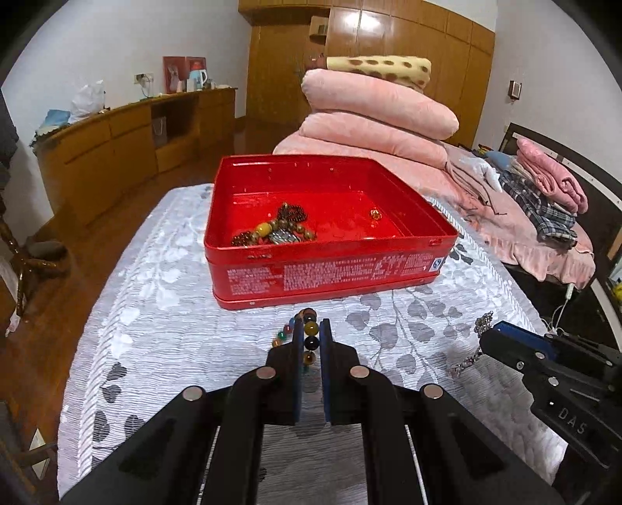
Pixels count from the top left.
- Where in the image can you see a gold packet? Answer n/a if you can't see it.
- n/a
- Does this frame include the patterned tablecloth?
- Yes
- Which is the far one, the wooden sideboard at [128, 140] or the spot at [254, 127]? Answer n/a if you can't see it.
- The spot at [254, 127]
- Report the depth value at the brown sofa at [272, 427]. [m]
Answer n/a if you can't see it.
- n/a
